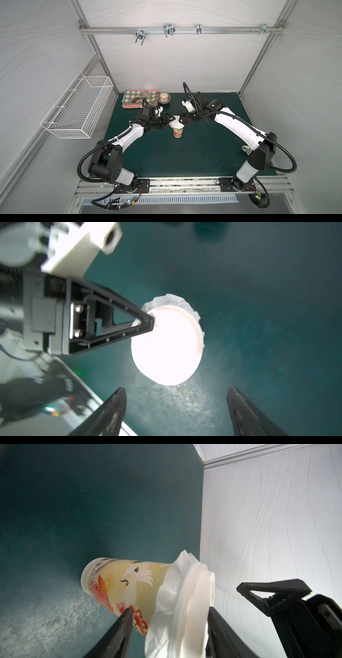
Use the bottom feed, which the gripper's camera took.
**Question:** In which direction and by how much should the end effector translate sideways to align with the white plastic lid at column 196, row 592?
**Answer:** 0.8 inches right

**Question:** Tell me the along-axis distance from the gripper's tips to the leak-proof paper at column 166, row 592.
**Answer:** 0.2 inches

**Question:** Sideways and up-down adjustment to point the claw at the leak-proof paper at column 166, row 592?
**Answer:** 0.1 inches left and 0.7 inches up

**Question:** Looking at the wrist camera feed, what's the up/down separation between the white plastic lid at column 196, row 592 and the gripper's pointing line?
**Answer:** 0.8 inches up

